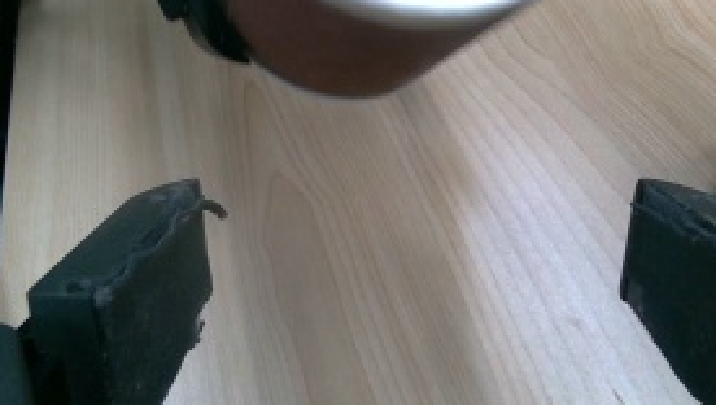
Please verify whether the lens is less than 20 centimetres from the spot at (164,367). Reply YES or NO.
YES
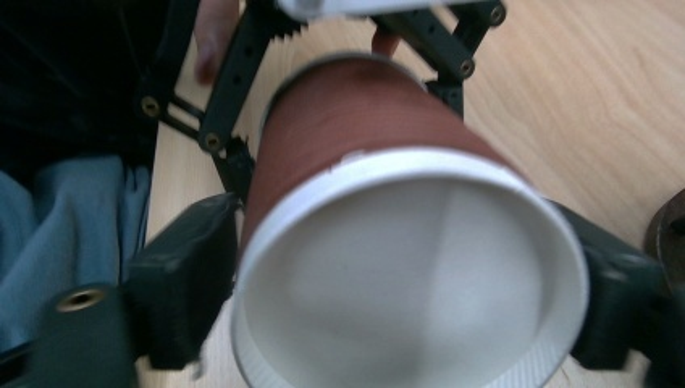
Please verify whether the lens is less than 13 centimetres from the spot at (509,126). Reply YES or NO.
NO
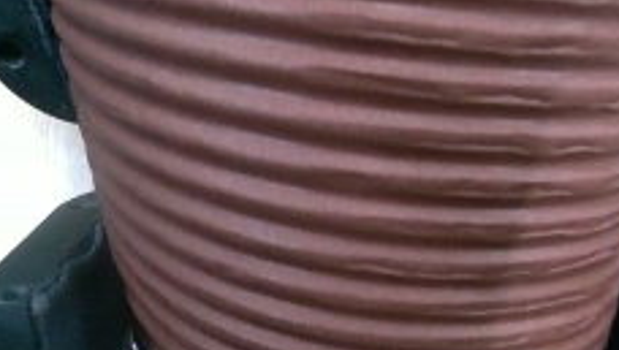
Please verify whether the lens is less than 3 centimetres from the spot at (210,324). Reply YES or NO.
NO
